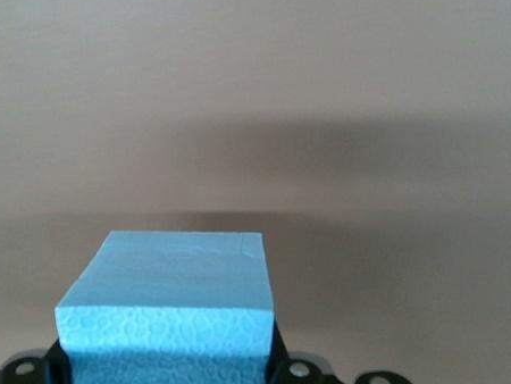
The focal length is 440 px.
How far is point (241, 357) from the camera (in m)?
0.118
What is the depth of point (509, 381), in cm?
25.3
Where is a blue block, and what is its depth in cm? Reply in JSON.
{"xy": [166, 318], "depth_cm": 11.7}
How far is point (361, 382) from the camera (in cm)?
10.7
